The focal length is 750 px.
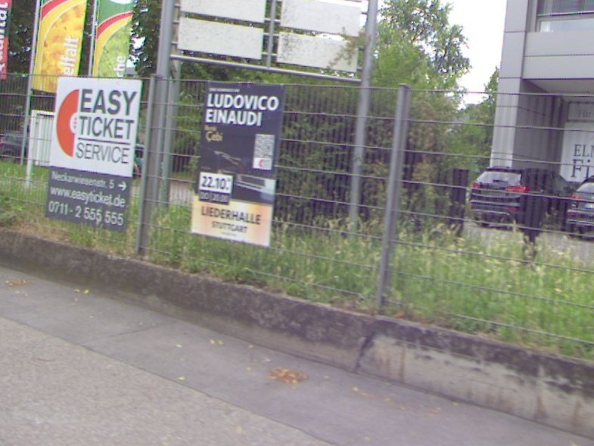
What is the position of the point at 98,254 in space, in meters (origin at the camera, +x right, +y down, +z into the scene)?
(-1.69, 0.26, 6.75)

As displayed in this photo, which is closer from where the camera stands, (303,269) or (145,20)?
(303,269)

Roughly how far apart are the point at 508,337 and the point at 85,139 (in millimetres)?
4345

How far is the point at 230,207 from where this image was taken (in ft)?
19.8

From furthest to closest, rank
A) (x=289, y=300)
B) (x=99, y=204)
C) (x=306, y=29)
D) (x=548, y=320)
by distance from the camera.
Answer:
(x=306, y=29) > (x=99, y=204) > (x=289, y=300) > (x=548, y=320)

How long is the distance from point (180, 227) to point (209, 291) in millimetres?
1834

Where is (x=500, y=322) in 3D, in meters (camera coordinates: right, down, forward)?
(1.35, 0.64, 4.85)

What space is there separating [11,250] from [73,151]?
1.11 meters

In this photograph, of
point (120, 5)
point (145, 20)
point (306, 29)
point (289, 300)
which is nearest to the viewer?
point (289, 300)

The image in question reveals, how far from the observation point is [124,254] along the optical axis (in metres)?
6.73

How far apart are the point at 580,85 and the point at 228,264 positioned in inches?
763

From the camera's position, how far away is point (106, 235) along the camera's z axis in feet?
23.1

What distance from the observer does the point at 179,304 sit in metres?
6.09

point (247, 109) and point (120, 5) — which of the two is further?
point (120, 5)

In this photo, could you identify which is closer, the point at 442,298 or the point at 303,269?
the point at 442,298

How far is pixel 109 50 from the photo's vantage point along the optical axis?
30504 mm

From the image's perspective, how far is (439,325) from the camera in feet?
16.3

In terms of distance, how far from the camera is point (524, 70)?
74.5 feet

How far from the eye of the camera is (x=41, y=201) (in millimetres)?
8209

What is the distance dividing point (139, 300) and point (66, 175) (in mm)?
1638

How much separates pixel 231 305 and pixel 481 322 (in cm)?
190

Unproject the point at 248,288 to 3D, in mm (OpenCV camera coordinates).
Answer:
(-351, 470, 5742)

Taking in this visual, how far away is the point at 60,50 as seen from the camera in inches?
1063
